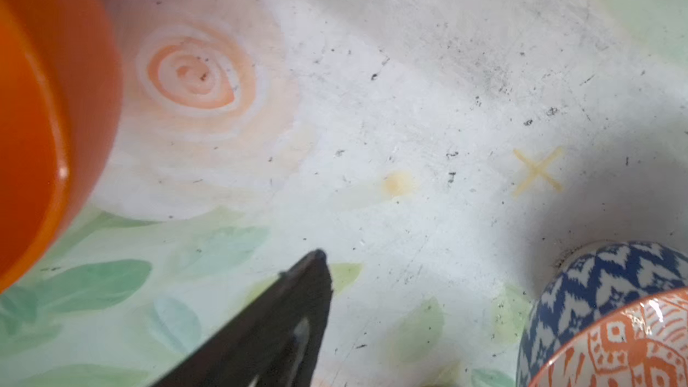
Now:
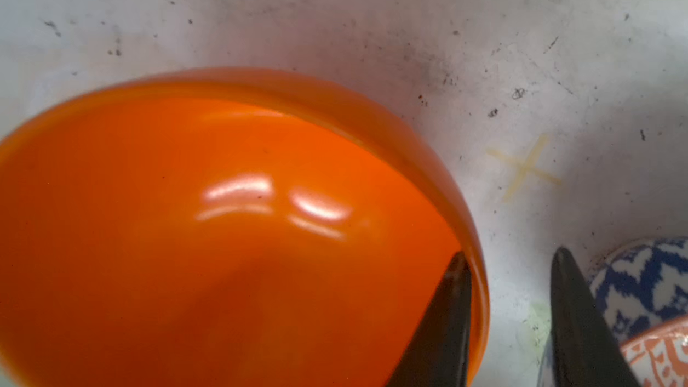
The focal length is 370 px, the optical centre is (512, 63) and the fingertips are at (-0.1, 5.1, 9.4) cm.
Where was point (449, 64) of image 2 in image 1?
[509, 77]
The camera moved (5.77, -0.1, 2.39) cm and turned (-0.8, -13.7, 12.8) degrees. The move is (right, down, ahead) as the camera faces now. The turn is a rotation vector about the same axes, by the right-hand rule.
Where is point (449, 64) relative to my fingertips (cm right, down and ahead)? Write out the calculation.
In image 1: (509, 77)
Lens distortion: small
Corrected for the turn = (509, 77) rotated by (0.8, 13.7, -12.8) degrees = (601, 62)
Disparity in x = 601 - 449 = 152 px
Pixels from centre = 601 - 512 = 89 px
Depth = (focal length * move right - pixels from centre * move ahead) / disparity = (370 * 5.77 - 89 * 2.39) / 152 = (2134.9 - 212.71) / 152 = 1922.19 / 152 = 12.6 cm
Right of the camera = (x - centre x) * depth / focal length = (449 - 512) * 12.6 / 370 = -2.1 cm
Down from the camera = (y - centre y) * depth / focal length = (64 - 63) * 12.6 / 370 = 0.0 cm
From the fingertips = (right, down, depth) - fingertips = (-2.1, 0.0, 12.6) - (-0.1, 5.1, 9.4) = (-2.0, -5.1, 3.2) cm
Between the fingers? no
